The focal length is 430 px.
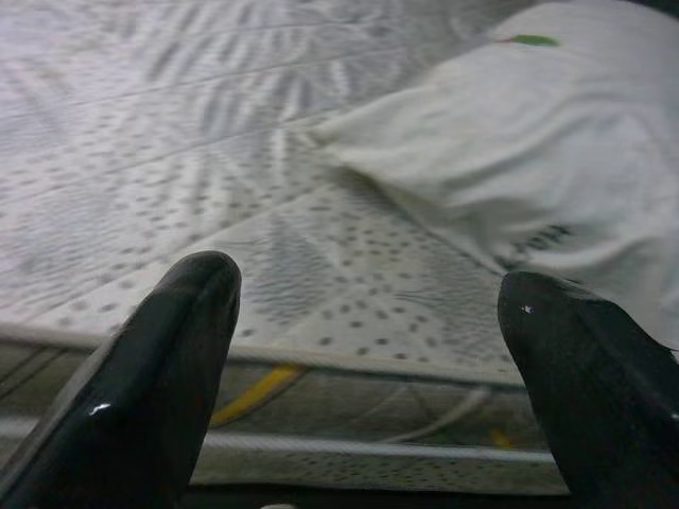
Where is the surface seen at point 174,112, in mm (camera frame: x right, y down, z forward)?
(-173, -145, 436)

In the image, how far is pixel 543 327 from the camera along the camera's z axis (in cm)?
8.4

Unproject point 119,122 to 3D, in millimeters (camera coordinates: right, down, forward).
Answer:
(-214, -126, 406)

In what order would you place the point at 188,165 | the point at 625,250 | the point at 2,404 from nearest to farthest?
the point at 2,404
the point at 625,250
the point at 188,165

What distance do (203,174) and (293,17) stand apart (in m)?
0.41

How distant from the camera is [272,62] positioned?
55.9 centimetres

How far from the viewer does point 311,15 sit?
69.5cm

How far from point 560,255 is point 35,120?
0.46 meters

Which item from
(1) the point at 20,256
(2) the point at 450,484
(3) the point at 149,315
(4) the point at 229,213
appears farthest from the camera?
(2) the point at 450,484

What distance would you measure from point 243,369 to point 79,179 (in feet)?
0.69

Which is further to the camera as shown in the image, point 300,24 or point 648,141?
point 300,24

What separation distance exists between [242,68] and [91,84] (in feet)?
0.56

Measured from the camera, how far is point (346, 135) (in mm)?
386

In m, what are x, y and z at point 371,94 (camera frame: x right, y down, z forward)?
(0.035, -0.211, 0.567)

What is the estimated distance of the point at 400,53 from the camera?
68.5 cm

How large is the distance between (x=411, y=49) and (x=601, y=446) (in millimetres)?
746

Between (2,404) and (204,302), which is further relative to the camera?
(2,404)

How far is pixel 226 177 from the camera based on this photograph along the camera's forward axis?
391 millimetres

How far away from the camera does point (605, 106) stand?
13.28 inches

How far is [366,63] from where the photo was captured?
0.63 m

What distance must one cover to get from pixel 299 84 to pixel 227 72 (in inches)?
3.43

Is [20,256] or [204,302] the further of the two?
[20,256]

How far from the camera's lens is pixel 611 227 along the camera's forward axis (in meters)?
0.32
